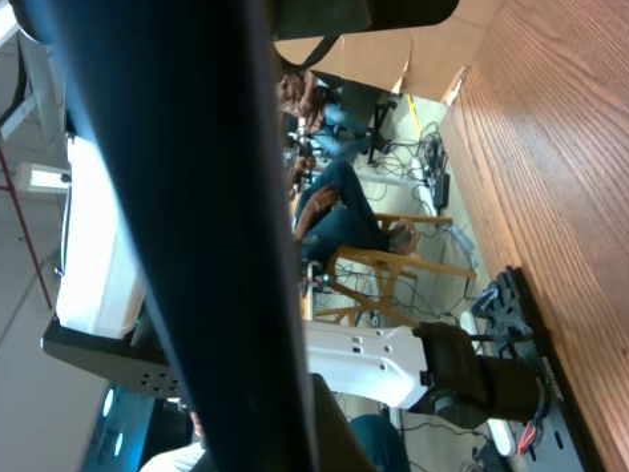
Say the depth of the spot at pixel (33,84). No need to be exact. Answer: 264 centimeters
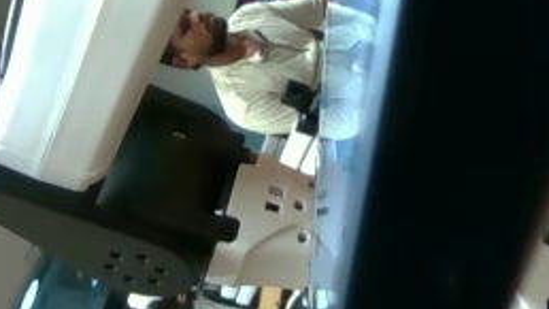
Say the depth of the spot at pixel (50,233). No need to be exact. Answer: 32 centimeters
